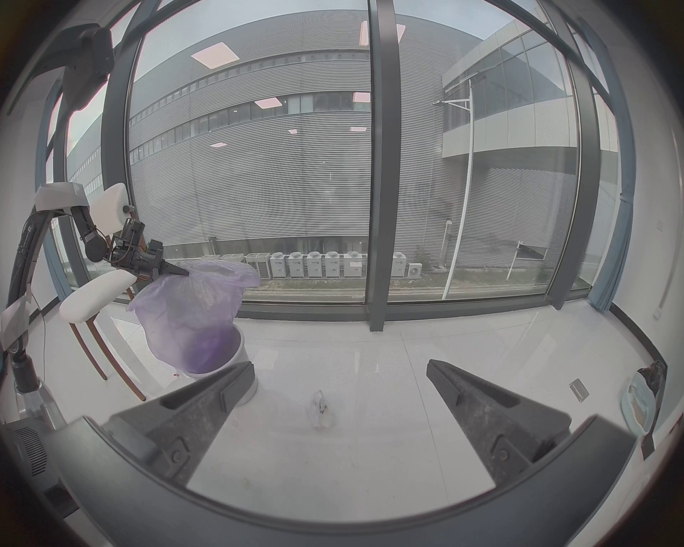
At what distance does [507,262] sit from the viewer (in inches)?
33.66

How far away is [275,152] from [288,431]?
3.325ft

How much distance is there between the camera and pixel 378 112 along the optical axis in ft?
1.665

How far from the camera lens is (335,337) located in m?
0.820

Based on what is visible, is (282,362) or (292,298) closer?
(282,362)

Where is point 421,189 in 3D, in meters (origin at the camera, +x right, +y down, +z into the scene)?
(0.340, -0.354, 0.706)

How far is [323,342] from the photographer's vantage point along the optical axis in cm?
78.6

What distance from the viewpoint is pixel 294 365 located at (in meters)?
0.680

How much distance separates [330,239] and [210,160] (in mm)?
679

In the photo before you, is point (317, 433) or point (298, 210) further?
point (298, 210)

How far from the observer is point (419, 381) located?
0.597 metres

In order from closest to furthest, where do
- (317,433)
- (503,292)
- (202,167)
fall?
1. (317,433)
2. (202,167)
3. (503,292)

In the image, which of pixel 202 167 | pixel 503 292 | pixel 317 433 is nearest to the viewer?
pixel 317 433

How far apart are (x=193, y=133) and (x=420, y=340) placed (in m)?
1.441

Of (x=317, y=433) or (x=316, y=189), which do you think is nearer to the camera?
(x=317, y=433)

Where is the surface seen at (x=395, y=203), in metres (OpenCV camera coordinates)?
(0.188, -0.242, 0.601)

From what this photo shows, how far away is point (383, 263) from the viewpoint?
70.5 cm

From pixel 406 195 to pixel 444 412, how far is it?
2.728ft

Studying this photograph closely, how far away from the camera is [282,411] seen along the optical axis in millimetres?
508

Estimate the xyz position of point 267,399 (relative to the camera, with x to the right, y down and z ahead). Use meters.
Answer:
(-0.259, 0.437, 0.541)

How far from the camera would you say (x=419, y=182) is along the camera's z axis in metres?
0.693

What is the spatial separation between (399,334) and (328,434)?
52.3 cm

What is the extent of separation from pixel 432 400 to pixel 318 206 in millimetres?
869
